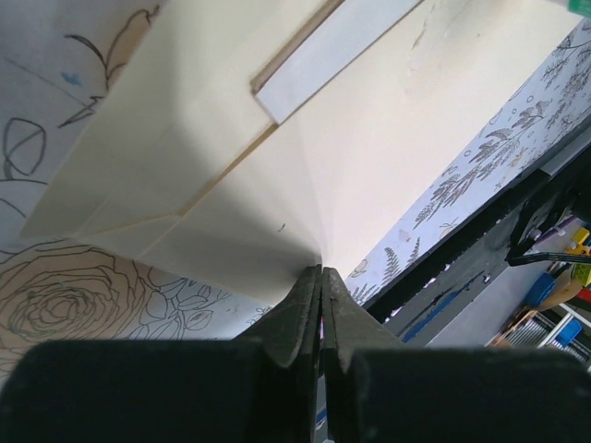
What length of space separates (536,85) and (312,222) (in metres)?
0.141

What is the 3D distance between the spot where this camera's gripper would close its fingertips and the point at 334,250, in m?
0.011

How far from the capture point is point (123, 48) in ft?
0.226

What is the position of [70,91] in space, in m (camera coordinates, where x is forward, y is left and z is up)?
(0.068, 0.037, 0.021)

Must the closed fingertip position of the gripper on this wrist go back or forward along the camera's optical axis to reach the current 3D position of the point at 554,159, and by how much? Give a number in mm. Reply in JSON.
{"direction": "forward", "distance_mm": 141}

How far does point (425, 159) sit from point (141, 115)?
111 mm

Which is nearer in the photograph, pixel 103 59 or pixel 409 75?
pixel 103 59

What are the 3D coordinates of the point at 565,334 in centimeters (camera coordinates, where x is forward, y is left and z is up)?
(368.3, -266.9, -111.8)

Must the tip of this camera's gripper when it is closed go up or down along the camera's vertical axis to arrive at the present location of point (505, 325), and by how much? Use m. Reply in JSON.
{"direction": "down", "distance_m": 0.176}

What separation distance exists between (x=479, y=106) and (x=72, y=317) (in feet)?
0.515

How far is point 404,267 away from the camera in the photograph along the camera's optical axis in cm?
21.3

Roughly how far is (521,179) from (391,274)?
14.4 cm

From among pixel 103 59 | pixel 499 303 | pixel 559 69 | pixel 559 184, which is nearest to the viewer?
pixel 103 59

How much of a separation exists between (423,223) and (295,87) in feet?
0.403

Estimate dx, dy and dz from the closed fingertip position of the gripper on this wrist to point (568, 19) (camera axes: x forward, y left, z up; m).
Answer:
(0.012, -0.108, 0.107)

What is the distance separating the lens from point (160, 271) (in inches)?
4.08

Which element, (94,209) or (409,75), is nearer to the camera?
(94,209)

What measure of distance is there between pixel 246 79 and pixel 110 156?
0.031 metres

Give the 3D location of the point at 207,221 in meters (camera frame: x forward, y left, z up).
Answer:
(0.102, 0.022, 0.000)

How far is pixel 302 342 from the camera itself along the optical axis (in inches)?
3.08

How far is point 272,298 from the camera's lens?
0.143m

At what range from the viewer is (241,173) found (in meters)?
0.099

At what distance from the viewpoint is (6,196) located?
72mm

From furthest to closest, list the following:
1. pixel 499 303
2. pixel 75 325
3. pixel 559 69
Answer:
1. pixel 499 303
2. pixel 559 69
3. pixel 75 325

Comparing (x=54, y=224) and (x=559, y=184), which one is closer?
(x=54, y=224)

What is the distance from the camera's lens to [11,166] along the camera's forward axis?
6.9 centimetres

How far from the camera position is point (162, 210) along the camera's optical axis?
0.092 metres
